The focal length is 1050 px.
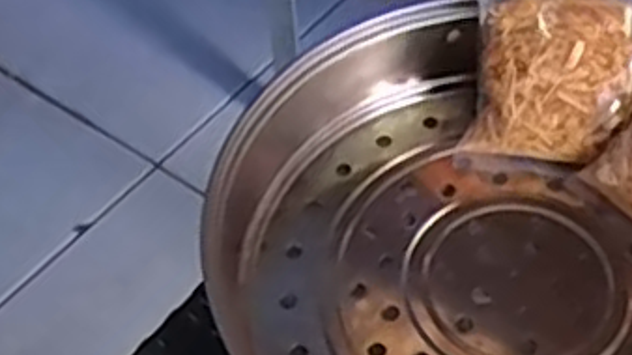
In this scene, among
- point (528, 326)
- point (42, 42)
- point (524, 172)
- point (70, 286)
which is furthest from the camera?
point (42, 42)

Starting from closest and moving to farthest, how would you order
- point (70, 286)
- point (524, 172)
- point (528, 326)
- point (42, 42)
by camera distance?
1. point (528, 326)
2. point (524, 172)
3. point (70, 286)
4. point (42, 42)

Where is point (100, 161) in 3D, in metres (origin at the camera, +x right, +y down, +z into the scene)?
(-0.219, -0.016, 1.084)

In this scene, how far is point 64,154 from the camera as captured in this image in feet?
3.589

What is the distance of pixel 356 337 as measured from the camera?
18.13 inches

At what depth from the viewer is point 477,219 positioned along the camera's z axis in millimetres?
498

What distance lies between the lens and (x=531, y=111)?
19.61 inches

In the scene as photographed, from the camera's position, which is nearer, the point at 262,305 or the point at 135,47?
the point at 262,305

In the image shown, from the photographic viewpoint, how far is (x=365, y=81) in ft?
1.739

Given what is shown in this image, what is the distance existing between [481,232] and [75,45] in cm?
89.2

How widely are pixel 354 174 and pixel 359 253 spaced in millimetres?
50

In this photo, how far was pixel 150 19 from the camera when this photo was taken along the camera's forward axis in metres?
1.314

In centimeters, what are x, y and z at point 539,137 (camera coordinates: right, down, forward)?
(10.7, -1.9, 50.0)

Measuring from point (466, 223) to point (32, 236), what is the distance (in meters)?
0.654

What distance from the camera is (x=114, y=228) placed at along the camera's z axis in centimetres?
105.5

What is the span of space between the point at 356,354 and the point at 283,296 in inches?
1.73

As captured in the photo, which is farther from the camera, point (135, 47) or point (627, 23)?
point (135, 47)

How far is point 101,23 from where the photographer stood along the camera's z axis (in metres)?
1.302

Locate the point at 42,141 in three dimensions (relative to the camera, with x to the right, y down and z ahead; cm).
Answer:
(-28.2, -3.8, 110.7)

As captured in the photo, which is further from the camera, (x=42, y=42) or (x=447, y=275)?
(x=42, y=42)

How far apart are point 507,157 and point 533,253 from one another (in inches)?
2.22

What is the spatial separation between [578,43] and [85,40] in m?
0.902

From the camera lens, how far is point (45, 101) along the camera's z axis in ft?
3.793
